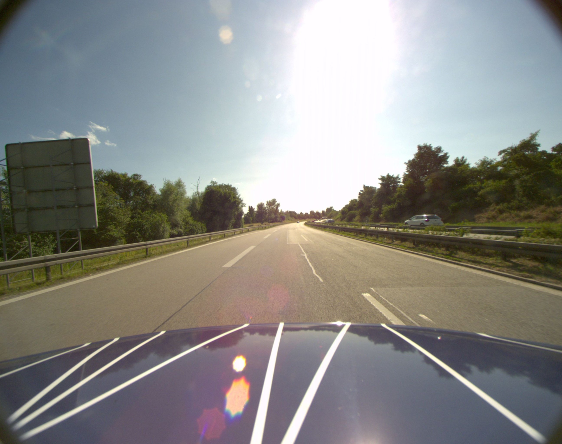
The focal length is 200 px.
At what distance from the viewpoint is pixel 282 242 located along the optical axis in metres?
15.3

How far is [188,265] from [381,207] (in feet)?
181

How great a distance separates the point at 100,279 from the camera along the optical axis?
6.54m

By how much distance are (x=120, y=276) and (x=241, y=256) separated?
453cm

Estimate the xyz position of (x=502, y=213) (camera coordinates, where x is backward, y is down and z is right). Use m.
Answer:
(-22.76, -1.19, 25.45)

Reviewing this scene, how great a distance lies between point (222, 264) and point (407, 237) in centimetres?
868

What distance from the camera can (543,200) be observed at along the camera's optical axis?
20.3 metres

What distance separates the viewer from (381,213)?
174ft

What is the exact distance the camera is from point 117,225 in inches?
970

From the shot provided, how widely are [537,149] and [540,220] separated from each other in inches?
760

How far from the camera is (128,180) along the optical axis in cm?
3013

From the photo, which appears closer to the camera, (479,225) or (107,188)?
(479,225)

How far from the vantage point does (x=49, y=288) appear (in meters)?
5.57

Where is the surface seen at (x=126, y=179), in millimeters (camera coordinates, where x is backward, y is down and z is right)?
(-30454, -6948, -23954)

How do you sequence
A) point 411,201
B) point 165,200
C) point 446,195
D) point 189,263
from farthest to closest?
point 411,201 > point 165,200 > point 446,195 > point 189,263

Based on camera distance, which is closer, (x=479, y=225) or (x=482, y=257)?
(x=482, y=257)

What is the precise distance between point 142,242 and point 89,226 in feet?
72.2

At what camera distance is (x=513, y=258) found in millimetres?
5175

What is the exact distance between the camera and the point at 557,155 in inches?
919

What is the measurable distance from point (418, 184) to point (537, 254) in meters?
42.9

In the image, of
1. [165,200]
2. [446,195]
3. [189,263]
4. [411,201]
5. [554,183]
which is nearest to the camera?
[189,263]

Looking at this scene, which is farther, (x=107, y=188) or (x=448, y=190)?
(x=448, y=190)

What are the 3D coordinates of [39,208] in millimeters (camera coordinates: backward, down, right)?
(-8207, -669, -10080)
